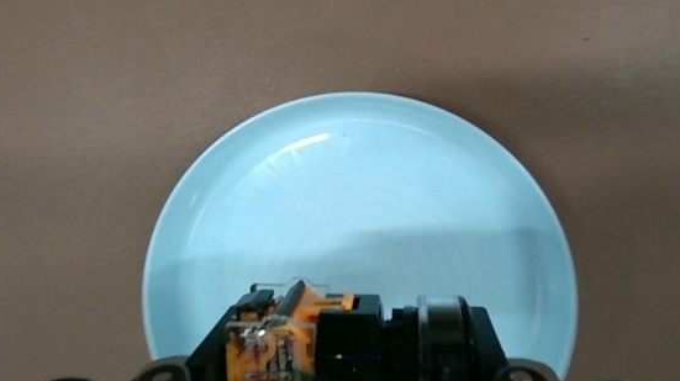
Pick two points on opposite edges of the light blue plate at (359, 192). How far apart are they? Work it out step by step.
True size ≈ 17.3 cm
Opposite edges: (159, 220), (564, 240)
Size in pixels = sqrt((564 - 159)^2 + (240 - 220)^2) = 405 px
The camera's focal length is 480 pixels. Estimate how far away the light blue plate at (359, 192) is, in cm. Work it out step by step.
Depth = focal length * true size / size in pixels = 480 * 17.3 / 405 = 20.5 cm
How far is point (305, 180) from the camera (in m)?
0.211
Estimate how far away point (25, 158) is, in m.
0.222
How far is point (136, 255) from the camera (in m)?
0.226
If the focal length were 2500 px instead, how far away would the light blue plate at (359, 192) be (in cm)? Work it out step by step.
Depth = focal length * true size / size in pixels = 2500 * 17.3 / 405 = 106.8 cm
